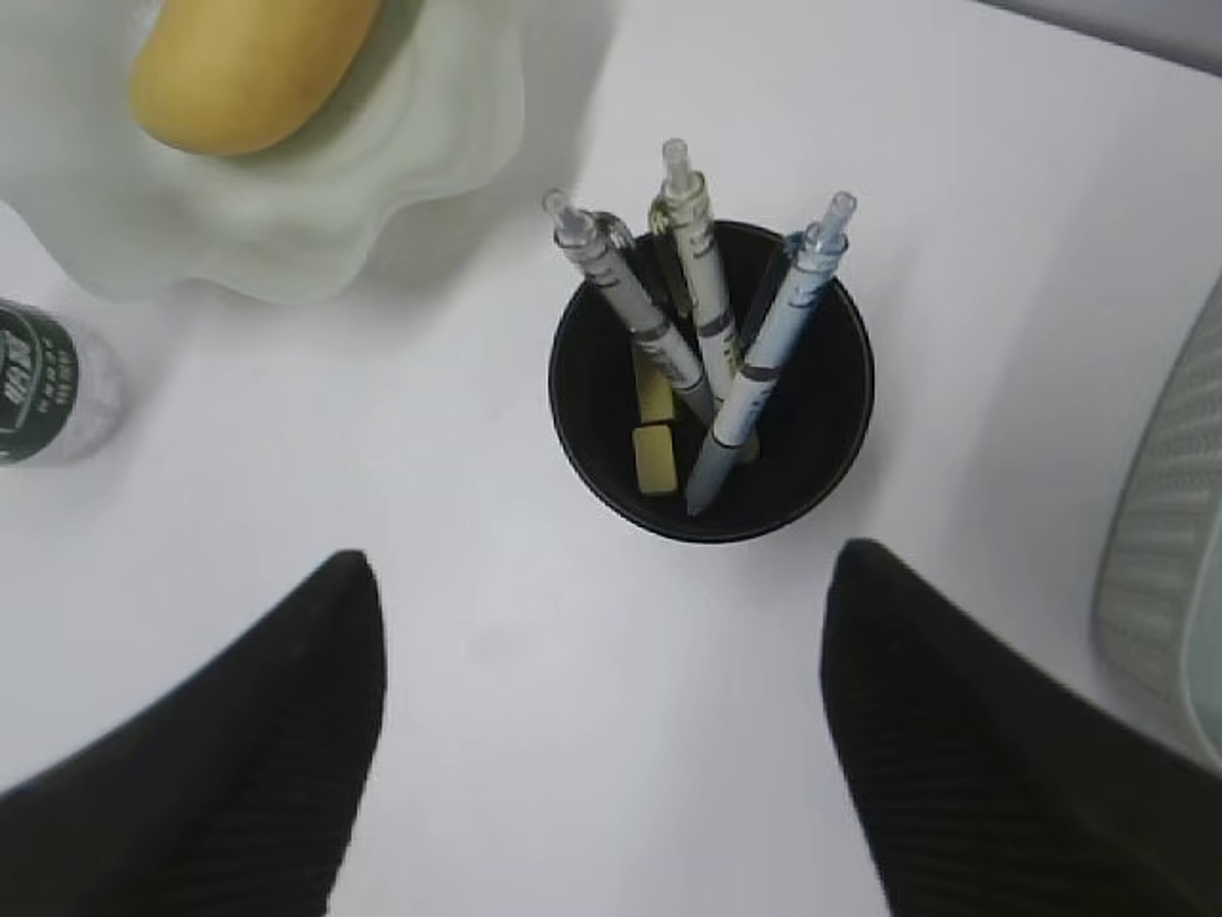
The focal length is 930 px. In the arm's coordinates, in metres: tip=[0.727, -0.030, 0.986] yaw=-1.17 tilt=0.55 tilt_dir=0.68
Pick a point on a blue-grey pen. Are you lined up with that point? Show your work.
Blue-grey pen: pixel (825, 243)
Where the gripper would land: (693, 553)
Error right in the picture ≈ 0.038 m
Error up in the picture ≈ 0.076 m
Picture right, in the arm's axes = (cos(yaw), sin(yaw)) = (cos(-1.17), sin(-1.17)) = (0.390, -0.921)
Picture up, in the arm's axes = (-sin(yaw), cos(yaw)) = (0.921, 0.390)
Move = error right × picture right + error up × picture up = 0.038 × (0.390, -0.921) + 0.076 × (0.921, 0.390) = (0.085, -0.005) m
New position = tip + move = (0.727, -0.030) + (0.085, -0.005) = (0.812, -0.035) m
Distance to move = √(0.085² + (-0.005)²) = 0.085 m
Lined up (within 0.02 m)? 0.085 ≥ 0.02, so no
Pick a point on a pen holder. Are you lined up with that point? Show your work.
Pen holder: pixel (816, 415)
Where the gripper would land: (693, 553)
Error right in the picture ≈ 0.040 m
Error up in the picture ≈ 0.043 m
Picture right, in the arm's axes = (cos(yaw), sin(yaw)) = (cos(-1.17), sin(-1.17)) = (0.390, -0.921)
Picture up, in the arm's axes = (-sin(yaw), cos(yaw)) = (0.921, 0.390)
Move = error right × picture right + error up × picture up = 0.040 × (0.390, -0.921) + 0.043 × (0.921, 0.390) = (0.055, -0.020) m
New position = tip + move = (0.727, -0.030) + (0.055, -0.020) = (0.782, -0.050) m
Distance to move = √(0.055² + (-0.020)²) = 0.059 m
Lined up (within 0.02 m)? 0.059 ≥ 0.02, so no
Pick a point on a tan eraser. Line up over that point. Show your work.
Tan eraser: pixel (652, 440)
Where the gripper would land: (693, 553)
Error right in the picture ≈ -0.011 m
Error up in the picture ≈ 0.037 m
Picture right, in the arm's axes = (cos(yaw), sin(yaw)) = (cos(-1.17), sin(-1.17)) = (0.390, -0.921)
Picture up, in the arm's axes = (-sin(yaw), cos(yaw)) = (0.921, 0.390)
Move = error right × picture right + error up × picture up = -0.011 × (0.390, -0.921) + 0.037 × (0.921, 0.390) = (0.030, 0.025) m
New position = tip + move = (0.727, -0.030) + (0.030, 0.025) = (0.757, -0.005) m
Distance to move = √(0.030² + 0.025²) = 0.039 m
Lined up before moving (within 0.02 m)? 0.039 ≥ 0.02, so no
